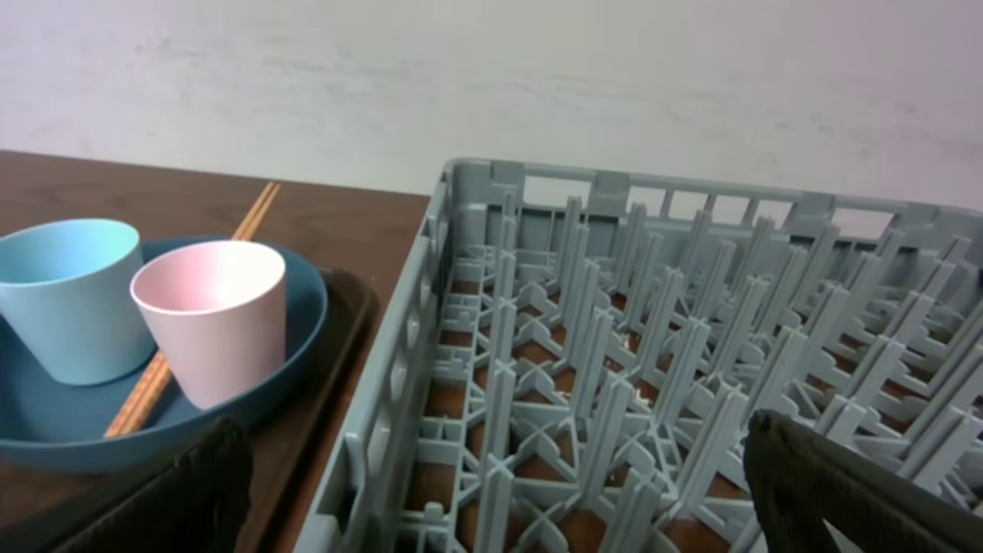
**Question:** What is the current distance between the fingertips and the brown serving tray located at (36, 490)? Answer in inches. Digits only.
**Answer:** 11.3

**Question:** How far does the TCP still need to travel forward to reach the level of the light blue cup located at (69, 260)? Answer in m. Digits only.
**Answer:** 0.206

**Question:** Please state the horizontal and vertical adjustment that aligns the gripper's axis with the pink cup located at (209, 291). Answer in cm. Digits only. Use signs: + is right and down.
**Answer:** [-17.1, 6.4]

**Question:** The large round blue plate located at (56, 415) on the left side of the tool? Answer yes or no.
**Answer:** Yes.

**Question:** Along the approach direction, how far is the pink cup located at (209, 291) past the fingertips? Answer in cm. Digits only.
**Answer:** 19.9

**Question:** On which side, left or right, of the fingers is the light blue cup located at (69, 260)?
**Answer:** left

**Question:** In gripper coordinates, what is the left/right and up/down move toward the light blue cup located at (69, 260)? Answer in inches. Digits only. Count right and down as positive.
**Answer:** [-10.2, 1.8]

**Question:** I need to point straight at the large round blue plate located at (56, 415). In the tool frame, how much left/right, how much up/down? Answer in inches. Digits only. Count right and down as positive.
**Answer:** [-9.9, 4.8]

